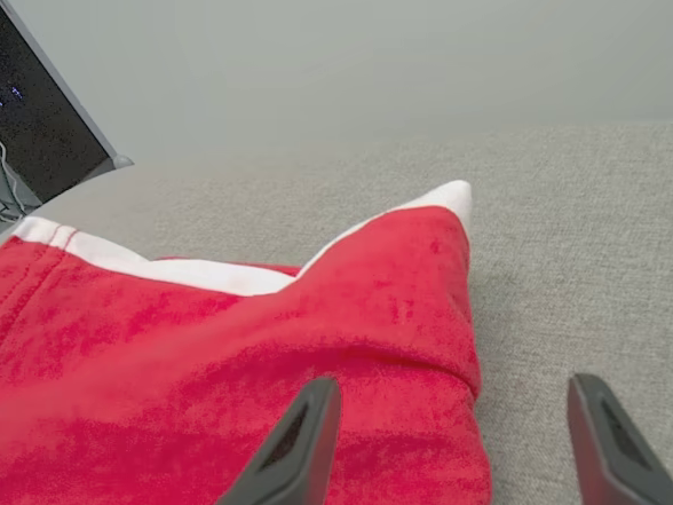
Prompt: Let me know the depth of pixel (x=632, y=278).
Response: approximately 6.9 in

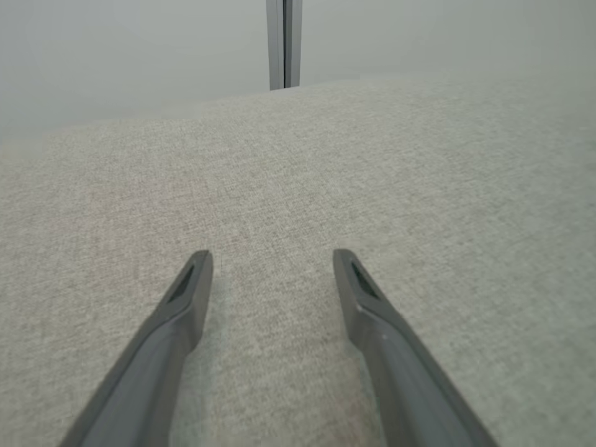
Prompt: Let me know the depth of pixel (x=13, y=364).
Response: approximately 3.4 in

